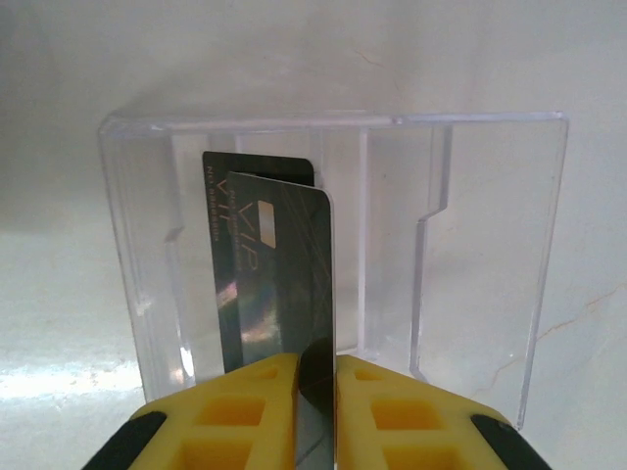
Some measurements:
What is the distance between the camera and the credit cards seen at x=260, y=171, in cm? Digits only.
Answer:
10
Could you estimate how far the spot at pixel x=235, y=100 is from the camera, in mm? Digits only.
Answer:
129
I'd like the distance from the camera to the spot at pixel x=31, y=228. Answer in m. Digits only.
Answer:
0.12
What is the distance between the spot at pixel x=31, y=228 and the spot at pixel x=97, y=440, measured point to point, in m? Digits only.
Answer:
0.08
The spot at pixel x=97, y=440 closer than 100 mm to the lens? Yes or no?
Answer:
no
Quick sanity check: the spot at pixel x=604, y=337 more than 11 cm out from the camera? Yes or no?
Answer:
yes
